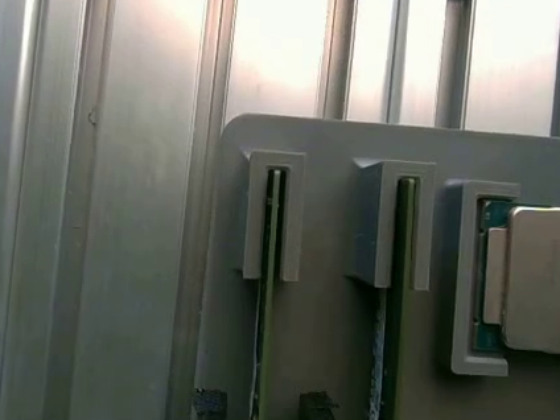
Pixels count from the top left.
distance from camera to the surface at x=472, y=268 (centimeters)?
Estimated at 16.0cm.
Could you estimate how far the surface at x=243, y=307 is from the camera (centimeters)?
Looks like 16.5cm.
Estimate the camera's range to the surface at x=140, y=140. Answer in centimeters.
The depth is 16.7cm.
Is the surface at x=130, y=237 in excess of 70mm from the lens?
Yes.
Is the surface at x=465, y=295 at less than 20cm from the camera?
Yes.
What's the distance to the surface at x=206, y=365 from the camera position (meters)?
I'd estimate 0.165m.
